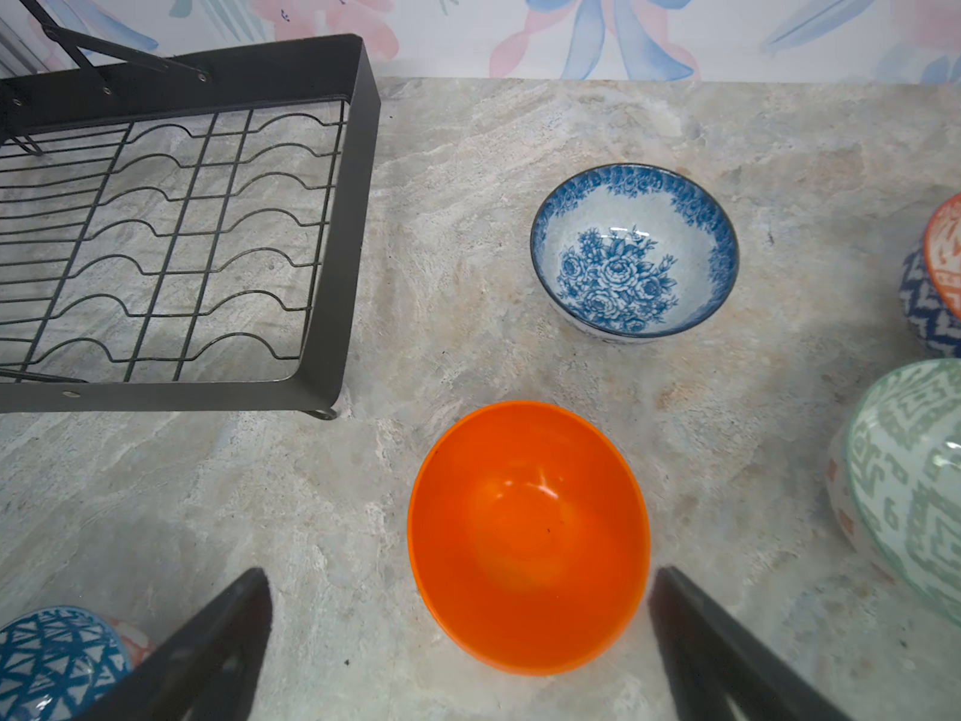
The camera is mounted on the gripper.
Relative to the rack at column 360, row 219, is the orange bowl at column 528, row 537 up or down in the image?
[1] up [2] down
Answer:
[2] down
Is the orange bowl at column 528, row 537 too wide to be grasped by fingers that can open only to 9 inches?
[1] No [2] Yes
Answer:
[1] No
If the robot picked up the rack at column 360, row 219, would it need to carry it left or right to reach the orange bowl at column 528, row 537?
[1] right [2] left
Answer:
[1] right
